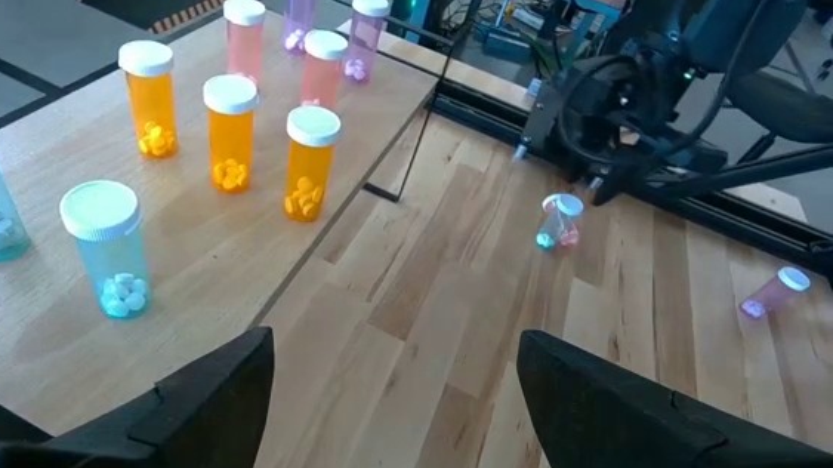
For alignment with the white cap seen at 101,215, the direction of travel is left.
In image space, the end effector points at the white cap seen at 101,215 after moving up.
